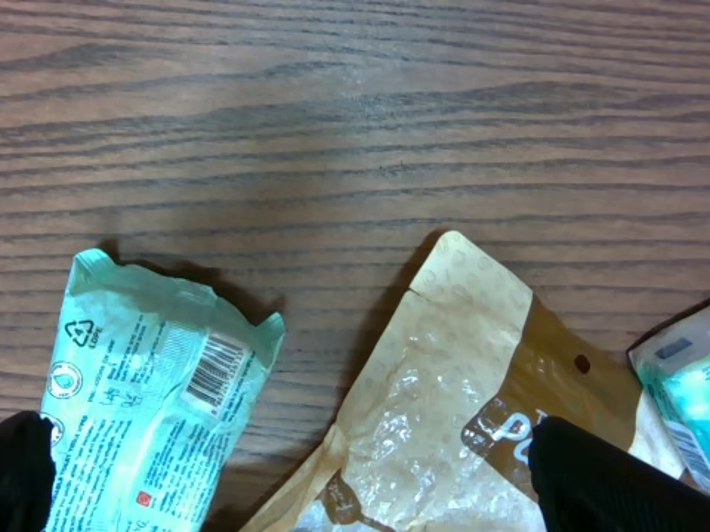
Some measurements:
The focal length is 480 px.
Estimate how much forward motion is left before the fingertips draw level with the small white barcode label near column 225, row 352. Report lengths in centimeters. Around 6.8 cm to go.
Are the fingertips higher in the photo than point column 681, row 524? Yes.
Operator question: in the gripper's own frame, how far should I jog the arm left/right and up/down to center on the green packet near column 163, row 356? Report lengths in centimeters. You'd move 4.8 cm left and 2.7 cm down.
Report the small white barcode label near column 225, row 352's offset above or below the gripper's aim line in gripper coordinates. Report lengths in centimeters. It's 2.7 cm down in the gripper's frame.
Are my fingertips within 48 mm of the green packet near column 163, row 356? No
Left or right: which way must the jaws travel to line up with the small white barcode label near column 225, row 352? Left, that's it.
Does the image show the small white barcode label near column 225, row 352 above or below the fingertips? The small white barcode label near column 225, row 352 appears above the fingertips in the image.
